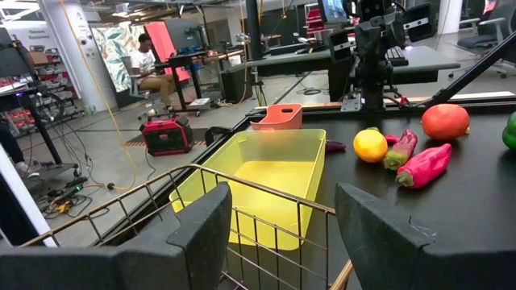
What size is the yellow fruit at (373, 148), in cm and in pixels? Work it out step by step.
Physical size ≈ 6.1 cm
Opposite edges: (358, 133), (382, 157)
Apparent size = sqrt((382 - 358)^2 + (157 - 133)^2) = 34 px
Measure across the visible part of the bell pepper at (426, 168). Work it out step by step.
Physical size ≈ 4.1 cm
Opposite edges: (417, 155), (433, 178)
Apparent size = sqrt((433 - 417)^2 + (178 - 155)^2) = 28 px
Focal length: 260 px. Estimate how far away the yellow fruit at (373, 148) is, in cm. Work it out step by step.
Depth = focal length * physical size / apparent size = 260 * 6.1 / 34 = 46.6 cm
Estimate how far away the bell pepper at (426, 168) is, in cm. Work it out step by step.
Depth = focal length * physical size / apparent size = 260 * 4.1 / 28 = 38.1 cm
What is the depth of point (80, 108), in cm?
538.2
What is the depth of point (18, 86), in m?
2.379
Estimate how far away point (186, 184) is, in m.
0.387
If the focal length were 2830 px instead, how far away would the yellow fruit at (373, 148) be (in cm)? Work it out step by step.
Depth = focal length * physical size / apparent size = 2830 * 6.1 / 34 = 507.7 cm
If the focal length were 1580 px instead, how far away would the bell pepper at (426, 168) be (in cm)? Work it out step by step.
Depth = focal length * physical size / apparent size = 1580 * 4.1 / 28 = 231.4 cm
